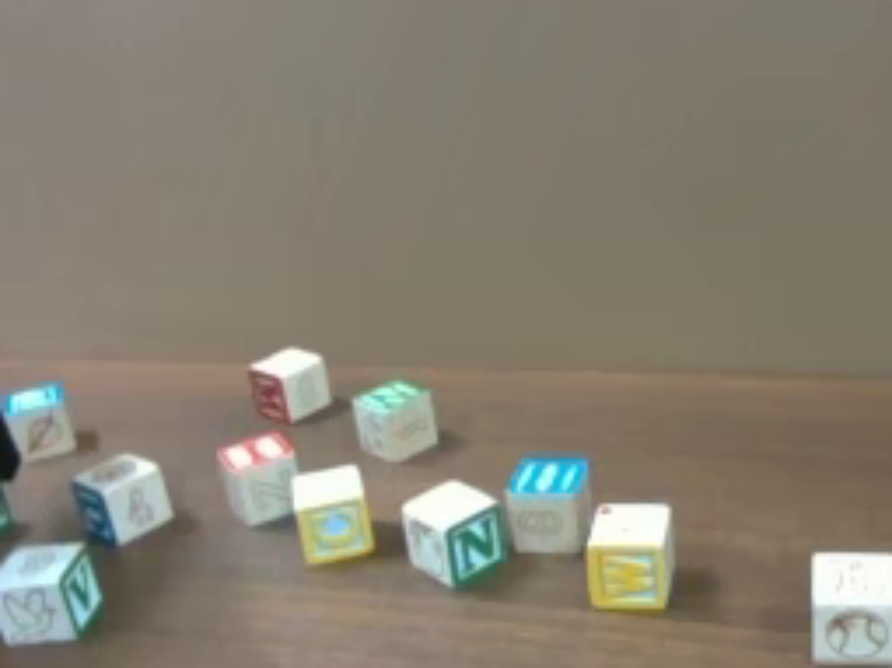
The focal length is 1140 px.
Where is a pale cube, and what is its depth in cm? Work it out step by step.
Position in the image: (855, 578)
Endpoints: (857, 554), (857, 662)
Span in the image = 662 - 554 = 108 px
Actual span: about 3.8 cm
Distance = focal length * actual span / span in the image = 1140 * 3.8 / 108 = 40.1 cm
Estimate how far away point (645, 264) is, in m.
0.636
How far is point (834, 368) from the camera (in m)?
0.634
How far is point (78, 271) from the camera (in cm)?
73.5
